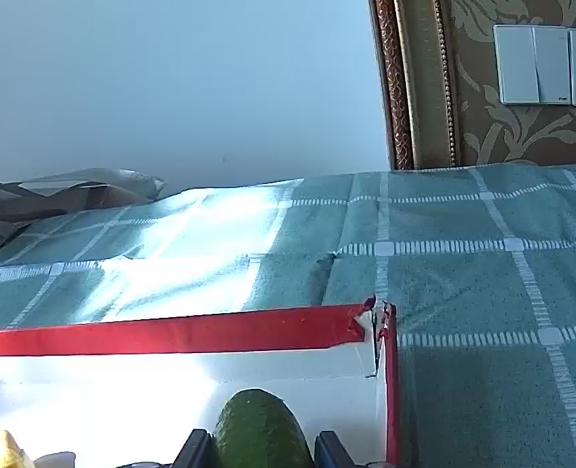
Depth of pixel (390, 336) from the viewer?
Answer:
18.8 centimetres
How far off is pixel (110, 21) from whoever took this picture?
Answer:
62.1 centimetres
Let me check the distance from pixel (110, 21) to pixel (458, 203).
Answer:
51.0 centimetres
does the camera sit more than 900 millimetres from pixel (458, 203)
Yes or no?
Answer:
No
